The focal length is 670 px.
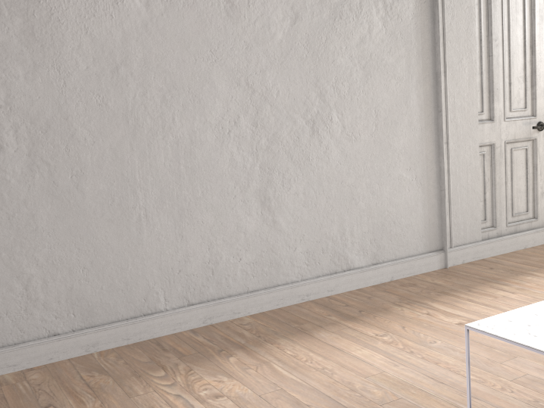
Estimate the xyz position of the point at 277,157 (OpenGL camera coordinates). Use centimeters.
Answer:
(4, 30, -428)

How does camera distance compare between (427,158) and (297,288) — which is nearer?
(297,288)

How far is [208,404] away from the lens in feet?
9.84

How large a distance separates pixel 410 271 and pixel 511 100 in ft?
5.43

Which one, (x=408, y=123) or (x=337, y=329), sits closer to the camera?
(x=337, y=329)

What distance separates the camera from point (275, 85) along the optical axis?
4.23 m

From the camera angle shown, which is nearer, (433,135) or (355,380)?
(355,380)

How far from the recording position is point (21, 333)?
3649 millimetres

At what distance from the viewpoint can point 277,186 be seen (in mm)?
4299

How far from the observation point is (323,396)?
9.76ft

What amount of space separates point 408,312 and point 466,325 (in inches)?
57.9

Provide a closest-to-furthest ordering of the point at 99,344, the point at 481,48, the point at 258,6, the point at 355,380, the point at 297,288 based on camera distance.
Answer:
the point at 355,380 < the point at 99,344 < the point at 258,6 < the point at 297,288 < the point at 481,48

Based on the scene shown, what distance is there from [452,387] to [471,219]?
7.94 feet

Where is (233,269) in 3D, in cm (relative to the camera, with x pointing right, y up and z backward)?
(-24, -41, -420)

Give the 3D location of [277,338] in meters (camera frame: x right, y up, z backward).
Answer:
(0.03, -0.76, -3.77)

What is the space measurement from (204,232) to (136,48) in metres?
1.13

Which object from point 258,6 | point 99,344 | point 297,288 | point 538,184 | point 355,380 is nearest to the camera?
point 355,380

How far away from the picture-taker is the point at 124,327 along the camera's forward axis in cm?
388

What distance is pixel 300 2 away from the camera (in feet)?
14.0

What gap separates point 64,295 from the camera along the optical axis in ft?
12.3

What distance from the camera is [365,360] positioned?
10.9ft

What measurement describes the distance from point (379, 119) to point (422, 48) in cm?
63

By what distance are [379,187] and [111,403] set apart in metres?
2.40
